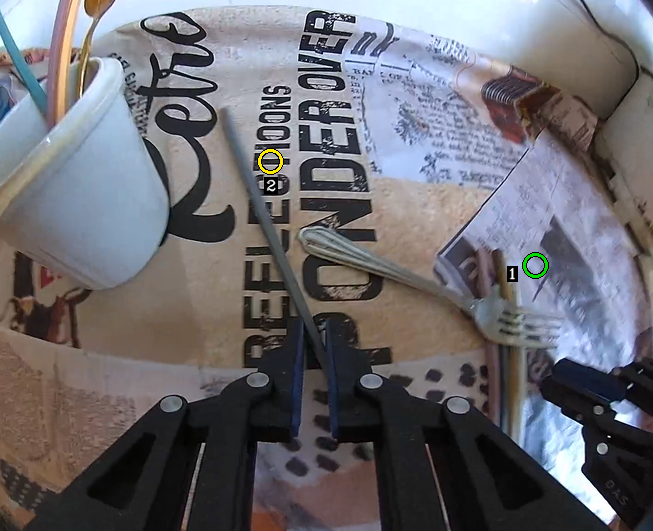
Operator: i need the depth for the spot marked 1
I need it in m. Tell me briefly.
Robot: Estimated at 0.162 m.
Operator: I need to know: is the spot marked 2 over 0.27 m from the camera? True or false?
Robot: false
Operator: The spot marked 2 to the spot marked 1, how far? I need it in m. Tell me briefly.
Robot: Estimated: 0.197 m.
